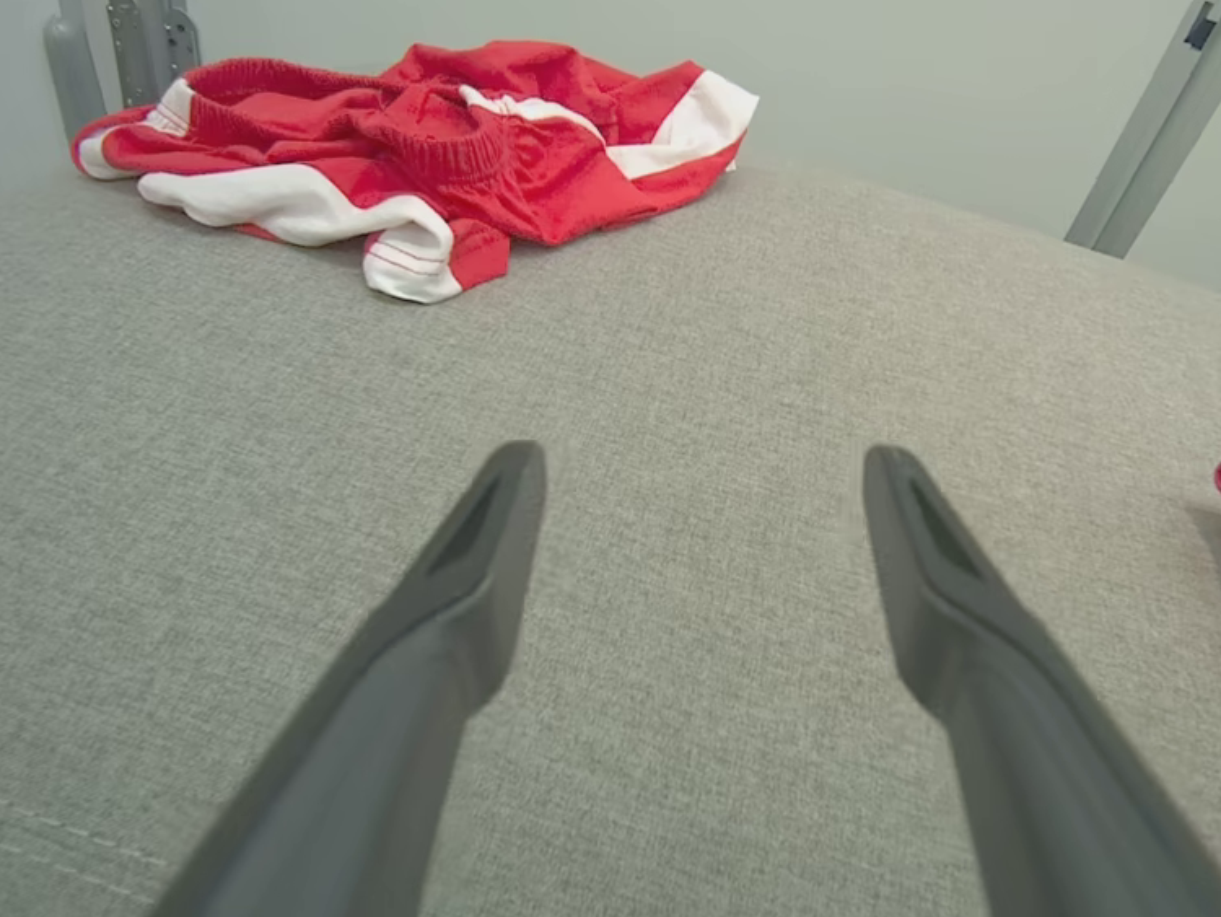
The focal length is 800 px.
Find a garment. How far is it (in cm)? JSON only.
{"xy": [503, 140], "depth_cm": 33.1}
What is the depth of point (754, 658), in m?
0.21
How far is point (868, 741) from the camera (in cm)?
20.5
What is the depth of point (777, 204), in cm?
42.3
